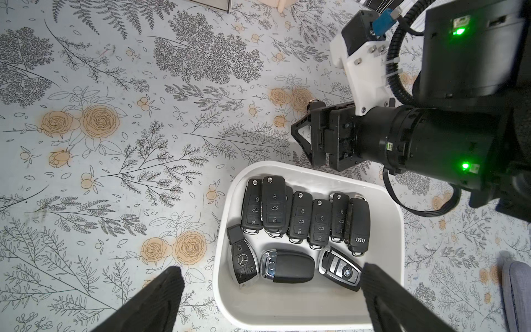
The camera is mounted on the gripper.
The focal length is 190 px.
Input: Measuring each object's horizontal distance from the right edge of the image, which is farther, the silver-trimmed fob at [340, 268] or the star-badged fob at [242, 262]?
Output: the star-badged fob
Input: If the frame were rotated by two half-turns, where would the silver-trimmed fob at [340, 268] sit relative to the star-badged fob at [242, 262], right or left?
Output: right
